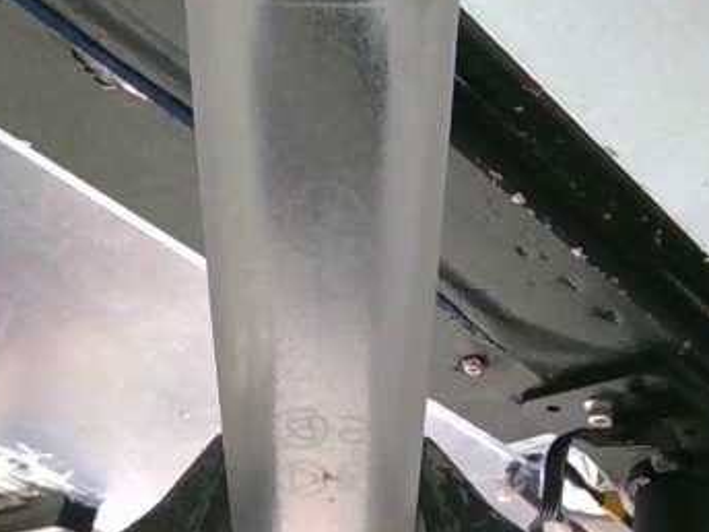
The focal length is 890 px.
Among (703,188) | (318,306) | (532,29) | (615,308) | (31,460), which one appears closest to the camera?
(318,306)

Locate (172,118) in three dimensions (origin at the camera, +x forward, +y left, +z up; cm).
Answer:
(28.0, 5.7, 4.5)

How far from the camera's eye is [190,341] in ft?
1.334

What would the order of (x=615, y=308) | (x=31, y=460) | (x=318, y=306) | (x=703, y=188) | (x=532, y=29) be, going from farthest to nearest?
(x=31, y=460) > (x=615, y=308) > (x=703, y=188) > (x=532, y=29) > (x=318, y=306)

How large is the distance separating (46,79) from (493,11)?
0.137 m

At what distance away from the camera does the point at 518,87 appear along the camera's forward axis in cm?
26.3

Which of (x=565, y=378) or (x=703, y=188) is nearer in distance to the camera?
(x=703, y=188)

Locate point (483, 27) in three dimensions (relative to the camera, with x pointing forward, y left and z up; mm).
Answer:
(236, -33, 61)

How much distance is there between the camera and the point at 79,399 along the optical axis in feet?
1.620

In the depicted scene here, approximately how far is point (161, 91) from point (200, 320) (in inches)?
5.42

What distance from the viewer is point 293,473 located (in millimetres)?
102

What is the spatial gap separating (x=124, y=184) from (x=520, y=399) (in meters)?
0.190

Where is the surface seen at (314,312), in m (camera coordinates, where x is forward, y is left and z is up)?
(0.090, 0.004, -0.005)

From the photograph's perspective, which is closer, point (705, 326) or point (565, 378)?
point (705, 326)

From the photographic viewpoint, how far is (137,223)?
0.334 m

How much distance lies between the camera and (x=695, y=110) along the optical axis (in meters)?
0.244

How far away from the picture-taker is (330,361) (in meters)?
0.093

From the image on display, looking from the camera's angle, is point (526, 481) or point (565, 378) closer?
point (565, 378)

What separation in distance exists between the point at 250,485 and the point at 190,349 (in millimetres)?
318

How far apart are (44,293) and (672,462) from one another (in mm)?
290

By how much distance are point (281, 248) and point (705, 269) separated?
0.269 m

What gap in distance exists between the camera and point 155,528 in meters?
0.097

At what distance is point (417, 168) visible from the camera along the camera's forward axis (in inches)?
3.30
